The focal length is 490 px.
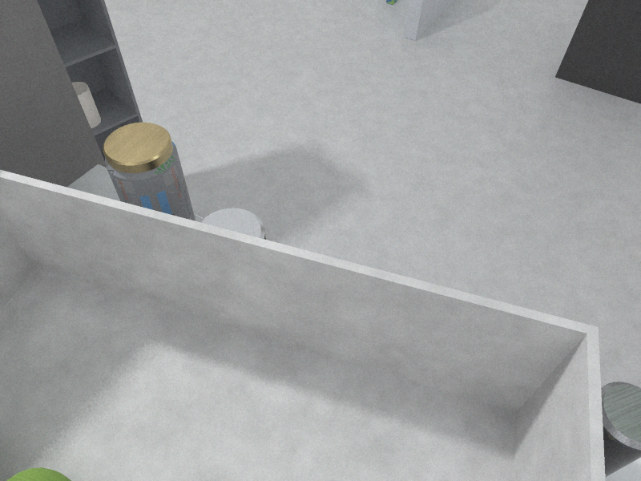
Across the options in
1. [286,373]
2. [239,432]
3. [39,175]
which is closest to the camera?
[239,432]

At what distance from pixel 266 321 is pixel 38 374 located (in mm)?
249

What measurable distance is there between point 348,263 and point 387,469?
210mm

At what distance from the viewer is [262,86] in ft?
7.757

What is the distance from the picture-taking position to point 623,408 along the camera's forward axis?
1.247 ft

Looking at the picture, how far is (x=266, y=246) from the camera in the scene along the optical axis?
1.405ft

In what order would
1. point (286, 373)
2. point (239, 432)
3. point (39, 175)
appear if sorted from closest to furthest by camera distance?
point (239, 432)
point (286, 373)
point (39, 175)

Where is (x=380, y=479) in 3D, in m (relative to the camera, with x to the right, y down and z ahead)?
(0.056, 0.226, 0.466)

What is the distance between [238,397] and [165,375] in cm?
8.3

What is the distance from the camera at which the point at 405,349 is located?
0.483m

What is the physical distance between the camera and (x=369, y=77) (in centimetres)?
243.0

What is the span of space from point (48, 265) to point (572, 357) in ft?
1.876

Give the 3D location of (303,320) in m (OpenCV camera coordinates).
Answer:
(-0.018, 0.081, 0.503)

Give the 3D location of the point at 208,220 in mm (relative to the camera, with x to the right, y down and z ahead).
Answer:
(-119, -21, 525)

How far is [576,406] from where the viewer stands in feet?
1.197

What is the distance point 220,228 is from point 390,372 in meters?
0.241

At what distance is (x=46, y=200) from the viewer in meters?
0.481

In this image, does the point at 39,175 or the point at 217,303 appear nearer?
the point at 217,303

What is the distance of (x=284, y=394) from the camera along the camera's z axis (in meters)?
0.517

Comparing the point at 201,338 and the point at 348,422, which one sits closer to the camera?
the point at 348,422

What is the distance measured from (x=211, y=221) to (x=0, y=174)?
0.204 meters

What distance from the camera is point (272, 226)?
1.804m
